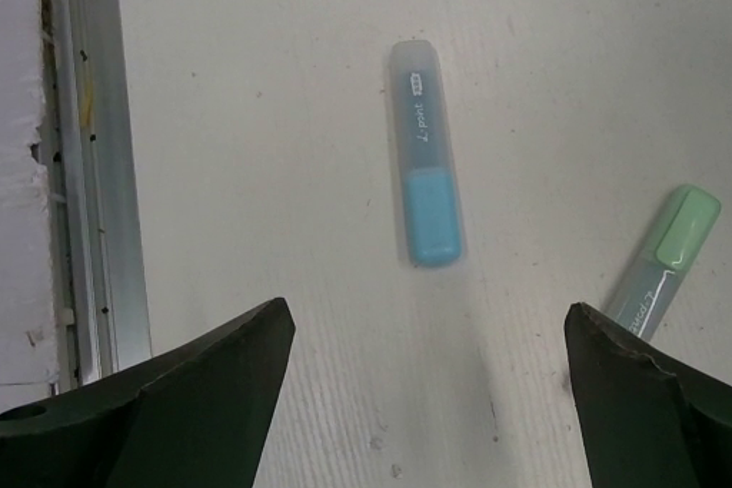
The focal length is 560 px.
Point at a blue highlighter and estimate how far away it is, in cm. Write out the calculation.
Pixel: (419, 116)
Opposite edges: (399, 156), (449, 151)
Apparent size = √((449 − 399)² + (156 − 151)²) = 50 px
Physical size ≈ 2.5 cm
Distance = focal length × physical size ÷ apparent size = 560 × 2.5 ÷ 50 = 28.0 cm
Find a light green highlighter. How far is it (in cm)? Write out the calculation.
Pixel: (645, 292)
Opposite edges: (642, 248), (686, 272)
Apparent size = √((686 − 642)² + (272 − 248)²) = 50 px
Physical size ≈ 2.3 cm
Distance = focal length × physical size ÷ apparent size = 560 × 2.3 ÷ 50 = 25.8 cm
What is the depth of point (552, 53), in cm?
30.1
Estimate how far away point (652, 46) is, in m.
0.302
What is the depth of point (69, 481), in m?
0.065
